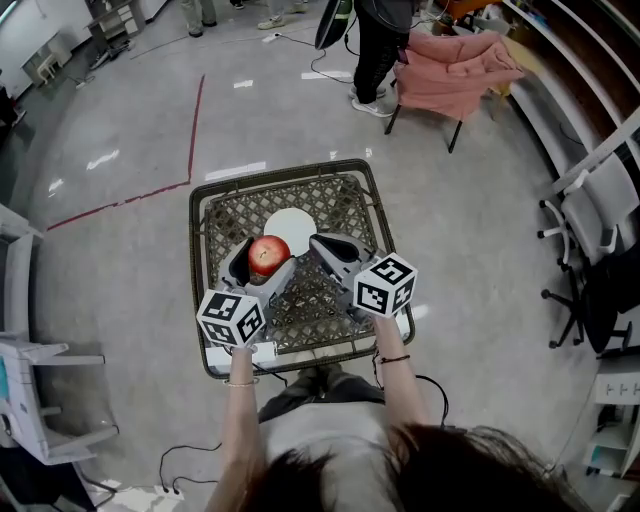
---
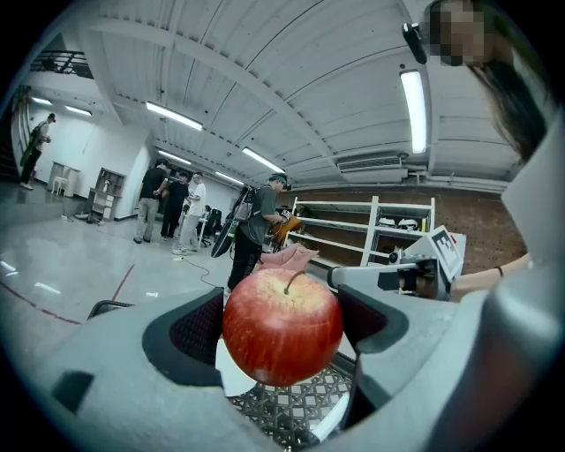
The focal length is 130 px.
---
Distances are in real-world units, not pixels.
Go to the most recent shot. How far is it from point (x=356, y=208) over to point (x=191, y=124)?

12.6ft

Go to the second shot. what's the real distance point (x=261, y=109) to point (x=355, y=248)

10.0ft

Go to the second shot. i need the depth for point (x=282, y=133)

8.2ft

